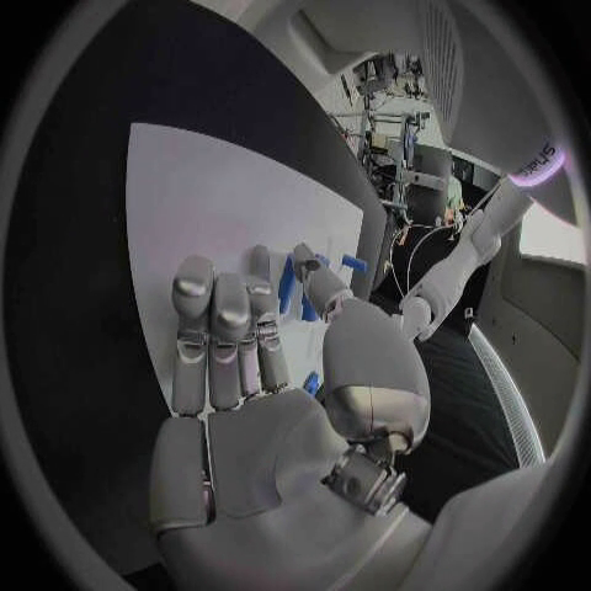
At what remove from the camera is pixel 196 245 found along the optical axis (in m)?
0.094

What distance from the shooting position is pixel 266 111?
3.87 inches

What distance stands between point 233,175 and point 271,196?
0.039 m

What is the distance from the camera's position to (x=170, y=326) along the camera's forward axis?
9.2 centimetres

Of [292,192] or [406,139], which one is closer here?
[292,192]

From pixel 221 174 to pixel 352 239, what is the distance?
0.276 metres

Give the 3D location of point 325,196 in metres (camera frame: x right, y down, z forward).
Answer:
(0.043, -0.100, 0.192)

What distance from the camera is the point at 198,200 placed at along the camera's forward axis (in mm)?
86

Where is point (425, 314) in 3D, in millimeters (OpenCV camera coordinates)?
(323, 38, 321)

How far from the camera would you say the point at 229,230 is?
0.361ft

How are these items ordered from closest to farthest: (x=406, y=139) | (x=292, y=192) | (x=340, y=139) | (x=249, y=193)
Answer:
(x=249, y=193) < (x=292, y=192) < (x=340, y=139) < (x=406, y=139)

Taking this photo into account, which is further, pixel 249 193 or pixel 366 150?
pixel 366 150

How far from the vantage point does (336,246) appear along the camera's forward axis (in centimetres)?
25.3

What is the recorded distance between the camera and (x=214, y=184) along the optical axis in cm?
9.1

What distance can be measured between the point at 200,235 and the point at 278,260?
79 millimetres

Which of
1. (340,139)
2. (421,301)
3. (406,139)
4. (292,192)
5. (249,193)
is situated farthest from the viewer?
(406,139)

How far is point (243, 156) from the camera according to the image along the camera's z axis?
99 millimetres

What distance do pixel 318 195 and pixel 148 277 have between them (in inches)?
7.01

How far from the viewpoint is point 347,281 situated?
1.142 feet

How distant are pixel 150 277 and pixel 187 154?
0.203 feet

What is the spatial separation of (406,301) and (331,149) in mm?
357

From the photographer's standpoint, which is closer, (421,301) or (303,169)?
(303,169)

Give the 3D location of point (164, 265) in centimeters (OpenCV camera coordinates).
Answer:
(-7.6, -1.4, 8.1)
